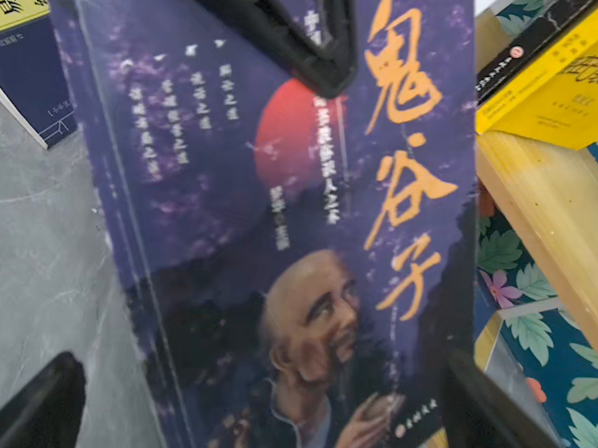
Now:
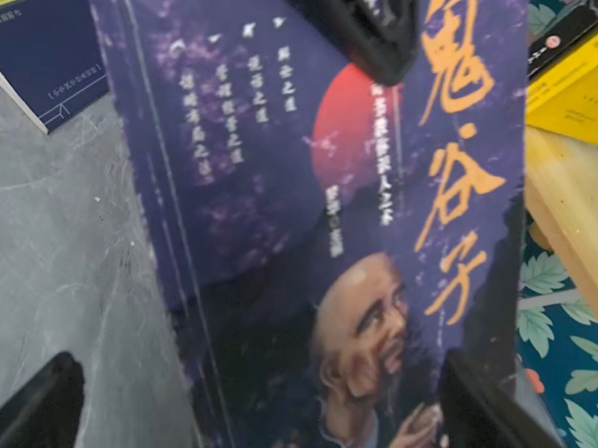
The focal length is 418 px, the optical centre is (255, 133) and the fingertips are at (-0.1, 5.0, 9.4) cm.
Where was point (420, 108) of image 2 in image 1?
[365, 118]
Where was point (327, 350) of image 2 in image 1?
[277, 335]
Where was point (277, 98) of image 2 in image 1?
[220, 108]
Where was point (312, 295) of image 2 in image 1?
[259, 284]
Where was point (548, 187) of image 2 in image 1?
[521, 190]
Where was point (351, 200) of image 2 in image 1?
[296, 200]
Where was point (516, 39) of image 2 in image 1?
[463, 56]
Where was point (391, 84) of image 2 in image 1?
[333, 96]
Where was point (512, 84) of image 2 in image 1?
[461, 97]
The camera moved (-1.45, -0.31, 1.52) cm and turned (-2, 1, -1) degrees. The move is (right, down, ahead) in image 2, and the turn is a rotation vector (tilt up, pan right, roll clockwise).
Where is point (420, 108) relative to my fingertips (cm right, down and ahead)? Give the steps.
Same point in image 1: (365, 118)
Lens distortion: small
Without the rotation = (365, 118) rotated by (2, -1, 1) degrees = (358, 105)
Shift in x = 358 - 420 = -62 px
Pixels from centre = 358 - 255 = 103 px
Depth = (focal length · move right - pixels from centre · move ahead) / shift = (418 · (-1.45) - 103 · 1.52) / (-62) = (-606.1 - 156.56) / (-62) = -762.66 / (-62) = 12.3 cm
Right of the camera = (x - centre x) · depth / focal length = (420 - 255) · 12.3 / 418 = 4.9 cm
Down from the camera = (y - centre y) · depth / focal length = (108 - 133) · 12.3 / 418 = -0.7 cm
Offset = (right, down, depth) - fingertips = (4.9, -0.7, 12.3) - (-0.1, 5.0, 9.4) = (5.0, -5.7, 2.9) cm
Is that point where the fingertips would close? no
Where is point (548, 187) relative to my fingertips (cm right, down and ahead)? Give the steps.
Same point in image 1: (521, 190)
Lens distortion: small
Without the rotation = (521, 190) rotated by (2, -1, 1) degrees = (509, 179)
Shift in x = 509 - 548 = -39 px
Pixels from centre = 509 - 255 = 254 px
Depth = (focal length · move right - pixels from centre · move ahead) / shift = (418 · (-1.45) - 254 · 1.52) / (-39) = (-606.1 - 386.08) / (-39) = -992.18 / (-39) = 25.4 cm
Right of the camera ≈ 17.7 cm
Down from the camera ≈ 3.1 cm
Offset = (right, down, depth) - fingertips = (17.7, 3.1, 25.4) - (-0.1, 5.0, 9.4) = (17.8, -1.9, 16.0) cm
Is that point where the fingertips would close? no
